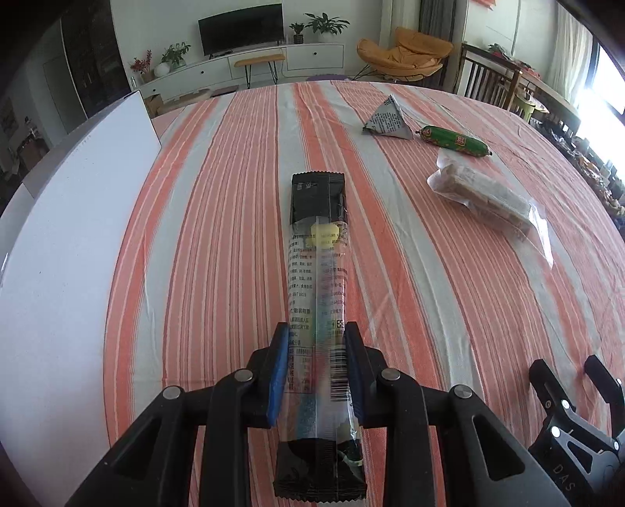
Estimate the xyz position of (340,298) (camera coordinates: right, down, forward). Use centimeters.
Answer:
(1.3, 1.7, 13.0)

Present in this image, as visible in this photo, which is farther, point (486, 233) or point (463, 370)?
point (486, 233)

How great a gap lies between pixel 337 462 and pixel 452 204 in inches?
8.31

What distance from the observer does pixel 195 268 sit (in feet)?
0.51

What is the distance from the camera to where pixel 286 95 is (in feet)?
1.08

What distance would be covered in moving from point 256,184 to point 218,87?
272.0cm

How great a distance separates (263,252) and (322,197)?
59 millimetres

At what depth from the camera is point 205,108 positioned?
33.3 cm

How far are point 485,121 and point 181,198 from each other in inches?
21.10

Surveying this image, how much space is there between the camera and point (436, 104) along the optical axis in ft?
1.09

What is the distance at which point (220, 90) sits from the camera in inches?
73.74

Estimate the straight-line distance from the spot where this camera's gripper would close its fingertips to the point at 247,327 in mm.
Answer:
40

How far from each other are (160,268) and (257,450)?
143mm

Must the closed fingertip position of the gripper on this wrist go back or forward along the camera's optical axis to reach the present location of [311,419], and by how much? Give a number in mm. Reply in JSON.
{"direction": "back", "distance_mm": 38}

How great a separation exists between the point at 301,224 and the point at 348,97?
1.014 feet

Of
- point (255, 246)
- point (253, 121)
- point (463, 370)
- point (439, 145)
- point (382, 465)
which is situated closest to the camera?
point (382, 465)

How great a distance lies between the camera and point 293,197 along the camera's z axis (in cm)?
17.5

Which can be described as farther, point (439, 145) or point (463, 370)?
point (439, 145)

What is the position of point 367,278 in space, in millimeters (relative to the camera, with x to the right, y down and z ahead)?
(32, 7, 149)

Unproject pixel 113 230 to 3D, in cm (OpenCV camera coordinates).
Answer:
(-18.6, -3.4, 16.0)

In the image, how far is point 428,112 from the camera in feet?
1.00

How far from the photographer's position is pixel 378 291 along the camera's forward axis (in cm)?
14.5

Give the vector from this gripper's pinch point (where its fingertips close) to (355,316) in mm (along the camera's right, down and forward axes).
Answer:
(23, -7, 6)

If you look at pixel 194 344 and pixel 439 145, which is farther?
pixel 439 145

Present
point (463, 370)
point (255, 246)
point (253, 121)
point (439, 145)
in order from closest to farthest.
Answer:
point (463, 370), point (255, 246), point (439, 145), point (253, 121)

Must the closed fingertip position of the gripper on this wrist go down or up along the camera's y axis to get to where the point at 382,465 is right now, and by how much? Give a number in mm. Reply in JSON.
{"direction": "down", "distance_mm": 69}

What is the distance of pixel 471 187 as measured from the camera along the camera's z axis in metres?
0.16
